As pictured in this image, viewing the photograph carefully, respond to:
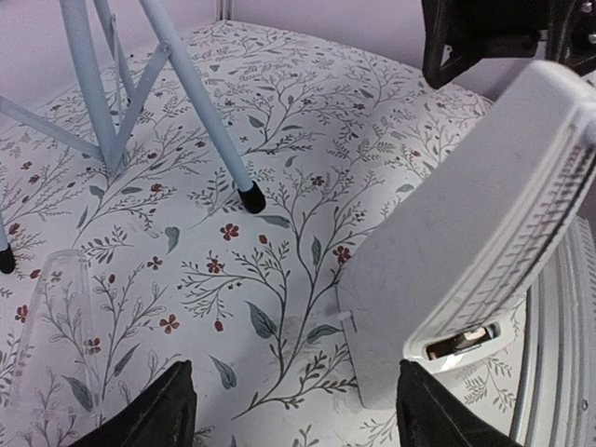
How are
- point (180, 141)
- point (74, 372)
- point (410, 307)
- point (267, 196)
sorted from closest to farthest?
point (410, 307), point (74, 372), point (267, 196), point (180, 141)

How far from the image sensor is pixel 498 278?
118 mm

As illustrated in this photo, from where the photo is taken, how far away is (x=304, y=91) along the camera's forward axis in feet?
1.44

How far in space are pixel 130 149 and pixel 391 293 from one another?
1.028 feet

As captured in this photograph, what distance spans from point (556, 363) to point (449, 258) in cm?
22.0

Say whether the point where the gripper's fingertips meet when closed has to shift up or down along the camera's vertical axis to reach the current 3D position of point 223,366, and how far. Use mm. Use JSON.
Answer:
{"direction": "down", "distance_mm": 46}

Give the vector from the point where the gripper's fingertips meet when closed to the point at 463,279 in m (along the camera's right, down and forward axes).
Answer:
(0.067, -0.028, 0.019)

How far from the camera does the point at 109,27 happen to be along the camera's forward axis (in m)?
0.23

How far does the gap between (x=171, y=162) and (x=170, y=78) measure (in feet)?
0.72

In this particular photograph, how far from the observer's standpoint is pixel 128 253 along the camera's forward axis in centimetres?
23.8

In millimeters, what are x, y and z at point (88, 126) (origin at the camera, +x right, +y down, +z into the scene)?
(-278, -125, 352)

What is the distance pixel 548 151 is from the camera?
0.07 meters

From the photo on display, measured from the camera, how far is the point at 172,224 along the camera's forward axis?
26.3 centimetres

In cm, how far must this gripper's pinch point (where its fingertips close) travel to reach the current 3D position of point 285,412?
10.8

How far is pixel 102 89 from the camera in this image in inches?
8.29

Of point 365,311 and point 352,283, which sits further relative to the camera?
point 352,283

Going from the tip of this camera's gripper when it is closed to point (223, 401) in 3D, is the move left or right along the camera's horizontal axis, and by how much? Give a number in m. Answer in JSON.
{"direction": "left", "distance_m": 0.046}

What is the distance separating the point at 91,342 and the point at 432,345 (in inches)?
8.82

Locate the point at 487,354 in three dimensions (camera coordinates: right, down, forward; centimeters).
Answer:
(10.7, 7.5, 14.4)

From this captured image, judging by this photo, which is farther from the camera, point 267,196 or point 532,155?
point 267,196

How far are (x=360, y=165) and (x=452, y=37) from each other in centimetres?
17.4

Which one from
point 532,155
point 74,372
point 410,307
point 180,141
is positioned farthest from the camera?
point 180,141

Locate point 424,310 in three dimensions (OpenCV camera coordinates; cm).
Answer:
(5.9, 4.2, 13.3)

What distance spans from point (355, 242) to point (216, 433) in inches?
7.28

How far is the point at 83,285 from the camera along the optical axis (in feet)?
0.70

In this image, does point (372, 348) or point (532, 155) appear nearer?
point (532, 155)

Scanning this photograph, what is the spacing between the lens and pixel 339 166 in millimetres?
334
